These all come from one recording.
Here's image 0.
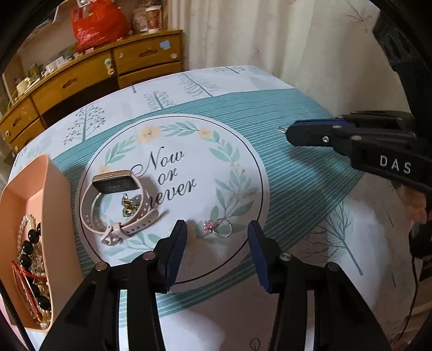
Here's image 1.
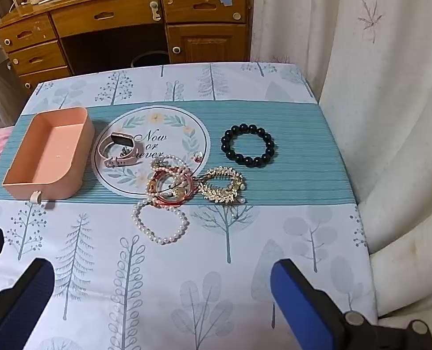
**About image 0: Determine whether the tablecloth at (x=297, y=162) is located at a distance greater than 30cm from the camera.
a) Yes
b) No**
b) No

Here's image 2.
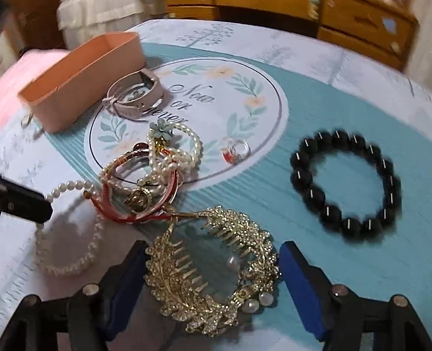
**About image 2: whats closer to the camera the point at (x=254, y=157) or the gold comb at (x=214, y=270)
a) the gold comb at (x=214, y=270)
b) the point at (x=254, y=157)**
a) the gold comb at (x=214, y=270)

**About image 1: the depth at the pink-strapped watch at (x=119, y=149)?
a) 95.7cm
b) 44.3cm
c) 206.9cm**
b) 44.3cm

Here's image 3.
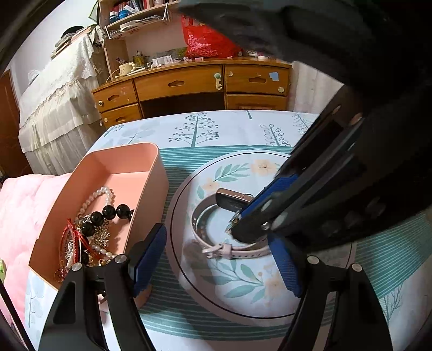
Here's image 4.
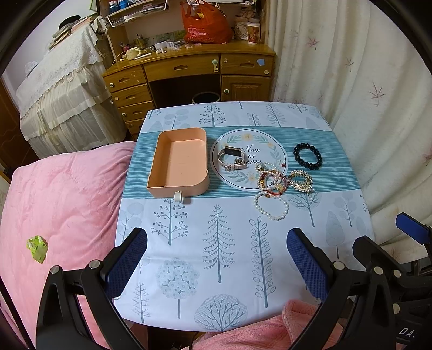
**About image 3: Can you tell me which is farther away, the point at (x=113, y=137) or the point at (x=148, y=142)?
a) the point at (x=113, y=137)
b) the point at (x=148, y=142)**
a) the point at (x=113, y=137)

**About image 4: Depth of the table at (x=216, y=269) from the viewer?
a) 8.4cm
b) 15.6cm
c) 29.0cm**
c) 29.0cm

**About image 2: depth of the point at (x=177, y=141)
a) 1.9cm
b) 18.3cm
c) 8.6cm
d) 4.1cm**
b) 18.3cm

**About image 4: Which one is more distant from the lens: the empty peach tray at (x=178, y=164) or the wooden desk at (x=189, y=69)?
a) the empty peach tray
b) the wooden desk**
b) the wooden desk

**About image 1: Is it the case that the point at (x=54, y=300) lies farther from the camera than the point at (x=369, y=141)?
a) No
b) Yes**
a) No

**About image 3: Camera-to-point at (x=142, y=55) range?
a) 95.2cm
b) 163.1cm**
a) 95.2cm

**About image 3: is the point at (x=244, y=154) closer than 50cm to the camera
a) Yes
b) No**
a) Yes

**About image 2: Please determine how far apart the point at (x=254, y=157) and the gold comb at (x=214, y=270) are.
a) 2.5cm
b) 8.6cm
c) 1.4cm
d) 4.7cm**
b) 8.6cm

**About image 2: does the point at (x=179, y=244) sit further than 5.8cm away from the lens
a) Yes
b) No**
a) Yes

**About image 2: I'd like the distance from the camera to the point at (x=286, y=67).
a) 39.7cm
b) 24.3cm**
b) 24.3cm

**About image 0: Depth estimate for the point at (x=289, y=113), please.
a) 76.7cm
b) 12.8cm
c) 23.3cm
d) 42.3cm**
c) 23.3cm

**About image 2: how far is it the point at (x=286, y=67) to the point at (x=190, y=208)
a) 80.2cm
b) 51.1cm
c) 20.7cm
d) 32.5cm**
c) 20.7cm

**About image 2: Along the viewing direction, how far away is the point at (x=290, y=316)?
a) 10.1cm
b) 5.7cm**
a) 10.1cm

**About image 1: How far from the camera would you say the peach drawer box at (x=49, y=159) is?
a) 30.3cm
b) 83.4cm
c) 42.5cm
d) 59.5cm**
c) 42.5cm

